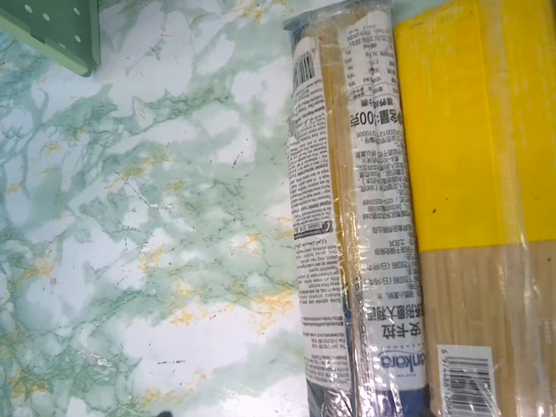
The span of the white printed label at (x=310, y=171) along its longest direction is 20.9 cm.
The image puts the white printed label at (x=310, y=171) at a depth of 20.8 cm.
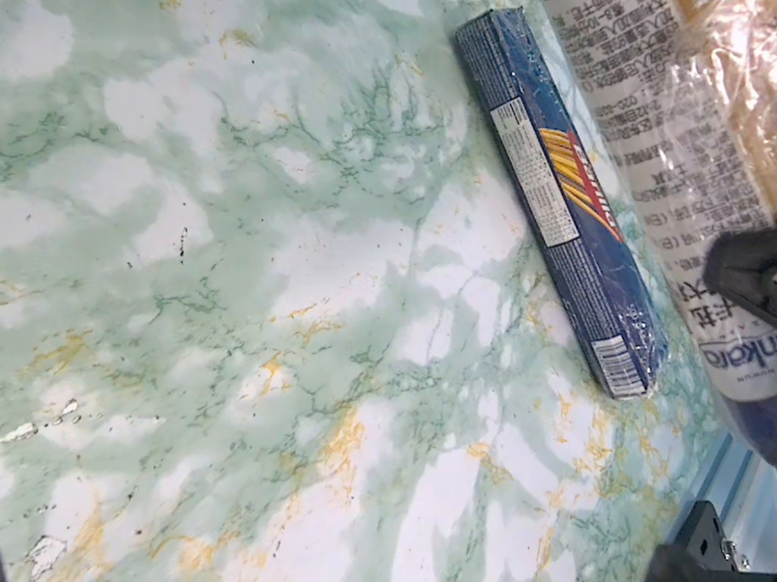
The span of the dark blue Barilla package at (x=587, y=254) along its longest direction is 26.5 cm.
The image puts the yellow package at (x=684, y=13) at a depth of 16.6 cm.
